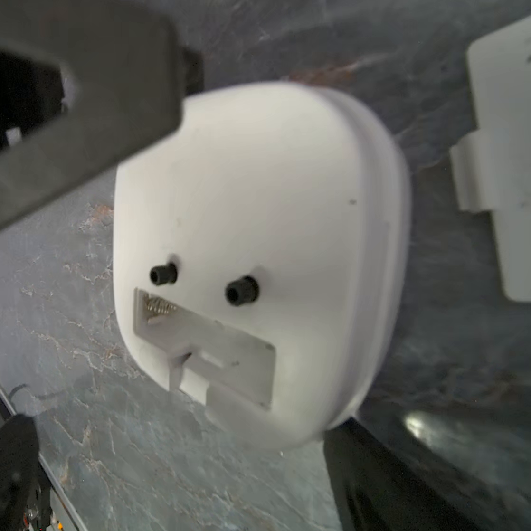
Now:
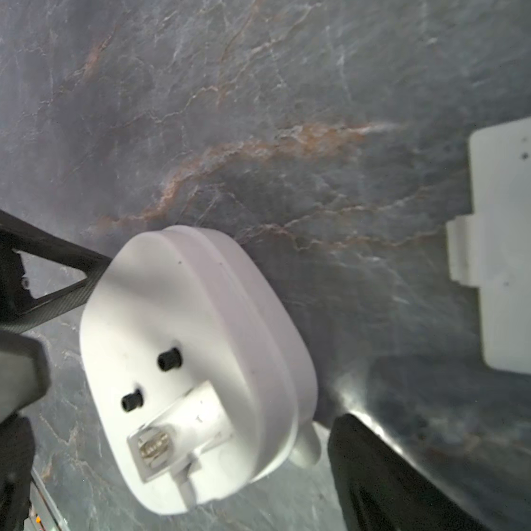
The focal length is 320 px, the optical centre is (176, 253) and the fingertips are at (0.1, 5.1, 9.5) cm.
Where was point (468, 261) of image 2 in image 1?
[477, 183]
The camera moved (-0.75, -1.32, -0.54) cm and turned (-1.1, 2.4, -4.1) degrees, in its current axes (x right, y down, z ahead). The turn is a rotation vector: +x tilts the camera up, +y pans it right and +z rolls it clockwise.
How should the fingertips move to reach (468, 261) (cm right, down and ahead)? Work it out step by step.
Same point in image 1: (477, 183)
Lens distortion: small, but non-square pixels can throw off triangulation
Depth: about 8.5 cm
Right of the camera = (x - centre x) * depth / focal length = (468 - 176) * 8.5 / 320 = 7.8 cm
Down from the camera = (y - centre y) * depth / focal length = (261 - 253) * 8.5 / 320 = 0.2 cm
From the fingertips = (right, down, depth) - fingertips = (7.8, 0.2, 8.5) - (0.1, 5.1, 9.5) = (7.7, -4.9, -1.0) cm
Would the fingertips close on that exact spot? no
